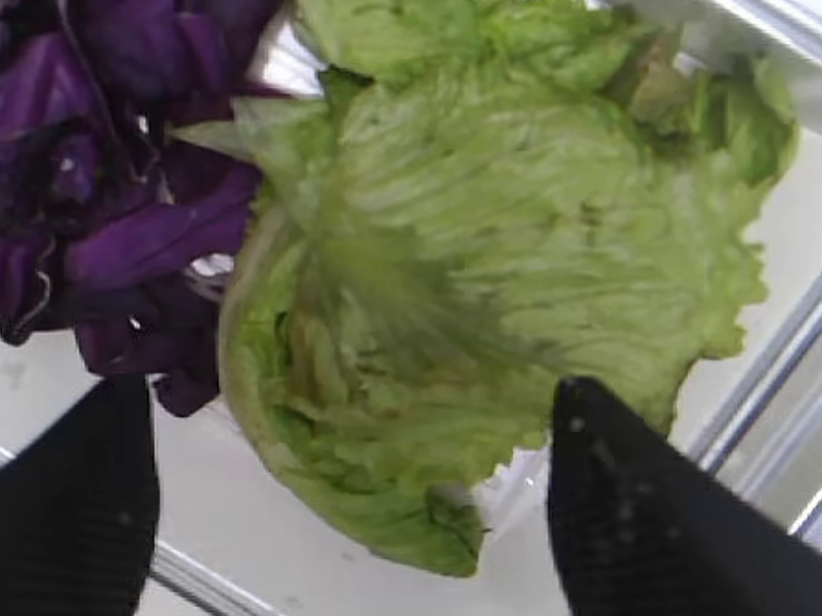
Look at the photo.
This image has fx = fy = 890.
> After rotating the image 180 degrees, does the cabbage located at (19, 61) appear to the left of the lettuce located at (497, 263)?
No.
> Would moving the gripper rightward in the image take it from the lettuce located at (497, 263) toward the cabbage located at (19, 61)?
No.
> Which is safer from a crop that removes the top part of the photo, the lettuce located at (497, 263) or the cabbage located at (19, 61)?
The lettuce.
